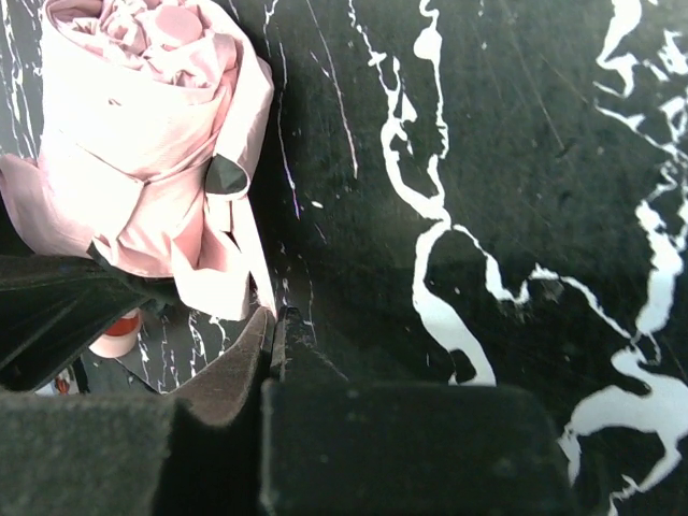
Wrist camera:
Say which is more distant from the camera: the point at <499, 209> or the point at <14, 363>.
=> point at <14, 363>
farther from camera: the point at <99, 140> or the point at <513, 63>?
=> point at <99, 140>
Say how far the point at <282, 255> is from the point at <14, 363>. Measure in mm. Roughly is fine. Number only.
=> 117
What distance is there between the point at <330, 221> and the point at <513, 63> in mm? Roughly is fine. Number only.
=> 68
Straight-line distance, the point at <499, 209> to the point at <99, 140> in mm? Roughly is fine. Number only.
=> 117
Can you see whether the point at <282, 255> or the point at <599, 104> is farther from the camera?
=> point at <282, 255>
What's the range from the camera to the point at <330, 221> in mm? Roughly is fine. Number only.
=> 147
